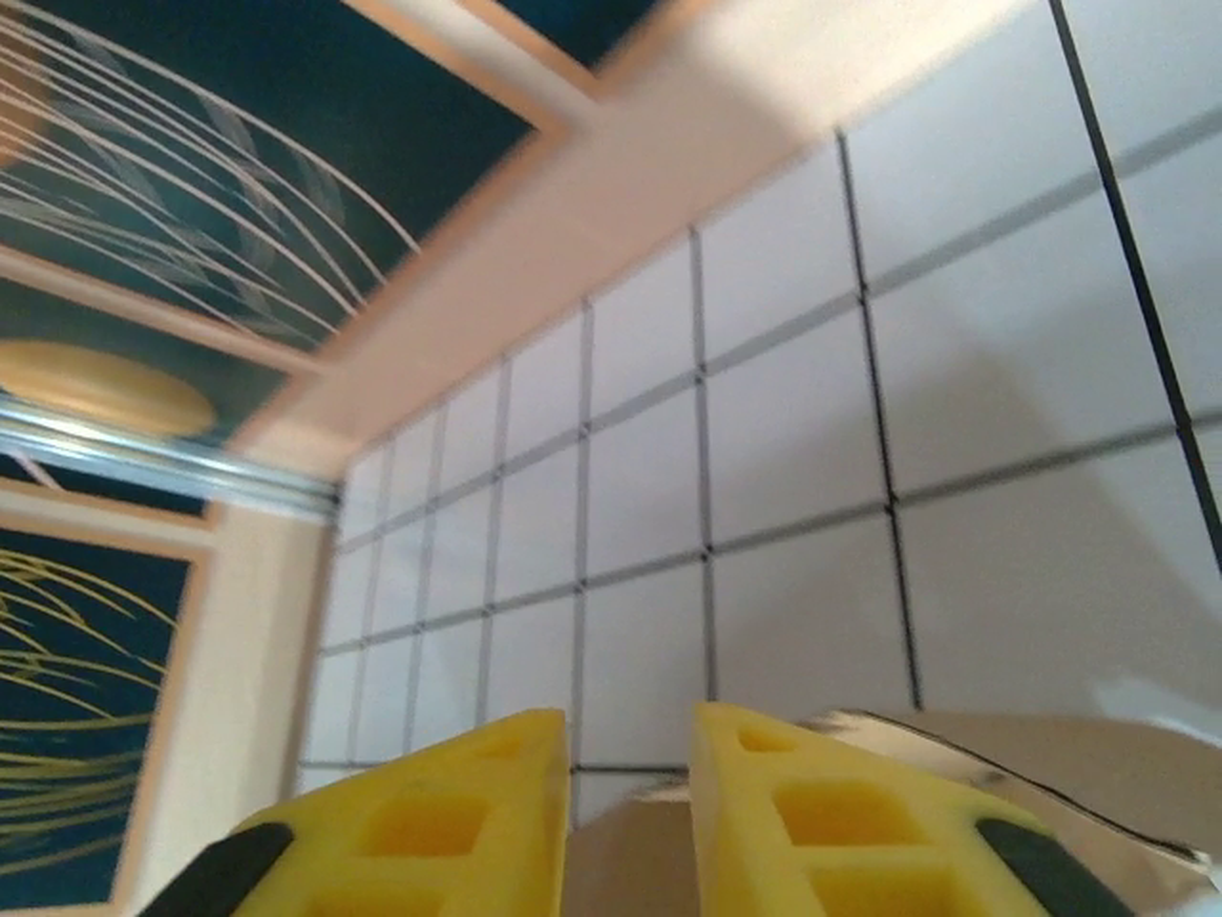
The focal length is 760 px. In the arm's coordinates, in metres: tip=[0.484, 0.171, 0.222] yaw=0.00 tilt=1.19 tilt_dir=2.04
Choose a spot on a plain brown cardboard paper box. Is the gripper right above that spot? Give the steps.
Plain brown cardboard paper box: at (1152, 778)
Going straight down, the gripper lands at: (1170, 813)
Gap right in the image ~ -0.001 m
Gap up in the image ~ 0.010 m
Image right, in the arm's axes = (cos(yaw), sin(yaw)) = (cos(0.00), sin(0.00)) = (1.000, 0.000)
Image up, in the arm's axes = (-sin(yaw), cos(yaw)) = (0.000, 1.000)
Move = gap right * image right + gap up * image up = -0.001 * (1.000, 0.000) + 0.010 * (0.000, 1.000) = (-0.001, 0.010) m
Target = tip + move = (0.484, 0.171) + (-0.001, 0.010) = (0.483, 0.181) m
Distance to move = sqrt((-0.001)**2 + 0.010**2) = 0.010 m
Lined up (within 0.02 m)? 0.010 < 0.02, so yes
